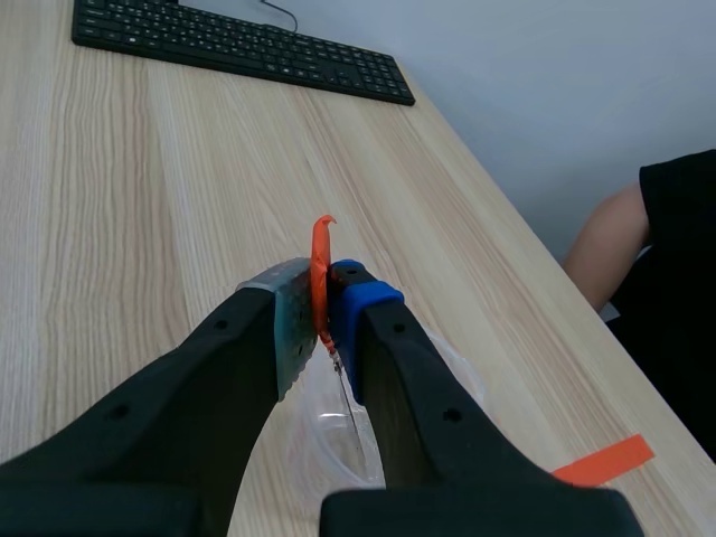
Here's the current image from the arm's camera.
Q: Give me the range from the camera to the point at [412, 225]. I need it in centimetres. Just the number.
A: 44
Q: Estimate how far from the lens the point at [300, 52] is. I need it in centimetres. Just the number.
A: 58
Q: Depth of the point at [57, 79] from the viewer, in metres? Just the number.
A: 0.39
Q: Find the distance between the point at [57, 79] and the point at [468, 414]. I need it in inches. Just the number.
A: 19
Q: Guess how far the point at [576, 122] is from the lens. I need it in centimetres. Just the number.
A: 69
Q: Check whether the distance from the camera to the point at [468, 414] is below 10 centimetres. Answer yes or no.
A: Yes
